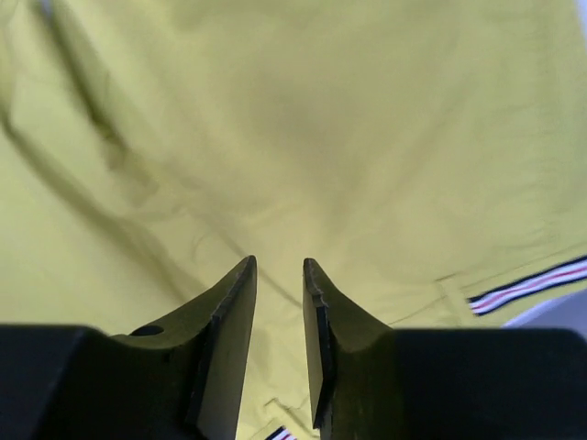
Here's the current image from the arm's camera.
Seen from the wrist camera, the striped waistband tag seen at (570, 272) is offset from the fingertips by 22.1cm to the right.
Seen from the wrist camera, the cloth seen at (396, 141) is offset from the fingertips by 7.1cm to the right.
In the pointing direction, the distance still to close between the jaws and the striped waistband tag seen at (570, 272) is 6.6cm.
